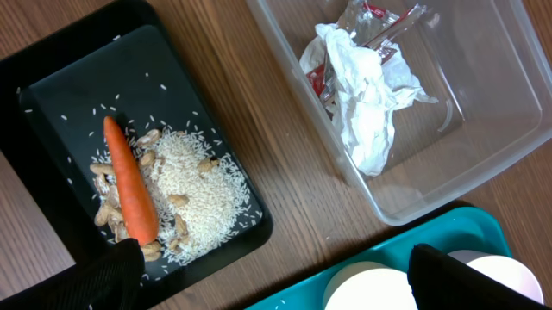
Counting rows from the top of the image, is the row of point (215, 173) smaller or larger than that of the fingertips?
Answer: smaller
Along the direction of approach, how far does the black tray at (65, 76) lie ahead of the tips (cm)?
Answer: roughly 22.5 centimeters
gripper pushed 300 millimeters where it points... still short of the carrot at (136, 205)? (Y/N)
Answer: N
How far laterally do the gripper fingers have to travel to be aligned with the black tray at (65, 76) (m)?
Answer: left: 0.220 meters
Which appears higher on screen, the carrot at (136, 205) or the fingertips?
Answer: the carrot at (136, 205)
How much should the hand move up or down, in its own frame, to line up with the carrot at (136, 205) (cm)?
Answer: down: 9.5 centimeters
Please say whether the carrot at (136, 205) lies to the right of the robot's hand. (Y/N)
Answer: N
